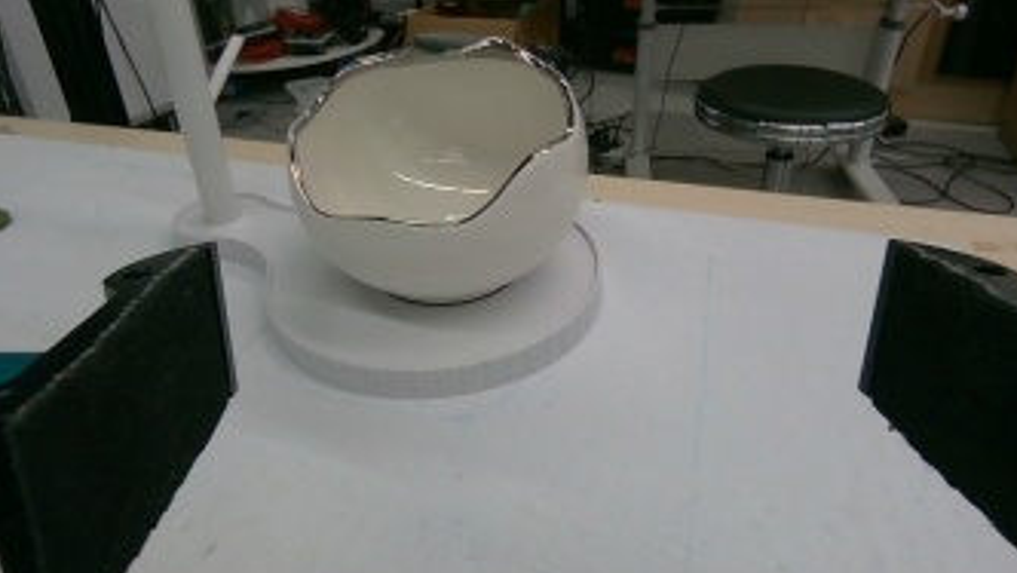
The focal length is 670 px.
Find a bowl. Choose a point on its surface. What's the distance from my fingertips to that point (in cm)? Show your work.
Where the fingertips would meet: at (526, 293), depth ~ 11.2 cm
Bowl: at (439, 173), depth ~ 33.6 cm
Ahead = object depth - fingertip depth = 33.6 - 11.2 = 22.4 cm
Right of the fingertips ~ -2.5 cm
Down from the fingertips ~ -4.4 cm
Straight-line distance = sqrt(ahead**2 + right**2 + down**2) = sqrt(22.4**2 + (-2.5)**2 + (-4.4)**2) = 23.0 cm
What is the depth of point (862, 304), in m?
0.31
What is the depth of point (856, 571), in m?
0.20
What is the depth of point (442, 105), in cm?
32.7
